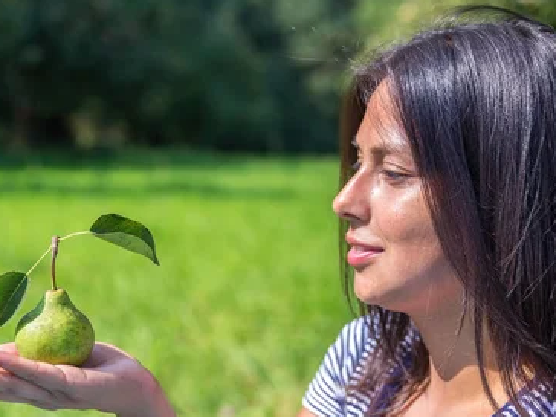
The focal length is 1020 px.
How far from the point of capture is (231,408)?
4105mm

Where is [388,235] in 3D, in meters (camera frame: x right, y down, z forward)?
(0.17, 0.04, 1.54)

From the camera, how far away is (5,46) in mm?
24675

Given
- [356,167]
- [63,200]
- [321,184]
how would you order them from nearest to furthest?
[356,167], [63,200], [321,184]

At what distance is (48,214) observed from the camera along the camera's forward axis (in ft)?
32.2

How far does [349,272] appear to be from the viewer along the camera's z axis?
2.28m

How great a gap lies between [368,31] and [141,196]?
28.6 ft

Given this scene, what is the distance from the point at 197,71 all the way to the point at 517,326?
29.7m

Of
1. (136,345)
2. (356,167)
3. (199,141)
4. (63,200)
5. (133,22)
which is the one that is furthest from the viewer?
(199,141)

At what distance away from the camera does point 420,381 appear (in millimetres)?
1786

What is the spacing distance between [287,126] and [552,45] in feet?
124

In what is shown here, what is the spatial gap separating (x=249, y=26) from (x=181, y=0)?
7837 mm

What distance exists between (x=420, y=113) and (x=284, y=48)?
37.4 metres

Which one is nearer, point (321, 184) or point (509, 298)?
point (509, 298)

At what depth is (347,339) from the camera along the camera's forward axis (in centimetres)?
197

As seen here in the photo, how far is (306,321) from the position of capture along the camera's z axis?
18.9 ft

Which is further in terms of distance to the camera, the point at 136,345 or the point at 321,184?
the point at 321,184

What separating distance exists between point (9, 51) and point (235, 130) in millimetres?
9972

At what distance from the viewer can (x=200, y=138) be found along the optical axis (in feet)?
109

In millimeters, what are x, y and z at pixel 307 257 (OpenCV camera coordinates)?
(240, 395, 8195)

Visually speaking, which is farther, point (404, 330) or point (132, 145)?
point (132, 145)

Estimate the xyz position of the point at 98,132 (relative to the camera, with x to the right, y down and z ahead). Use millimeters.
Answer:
(-5639, -2399, 31858)

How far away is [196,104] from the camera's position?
3220 cm
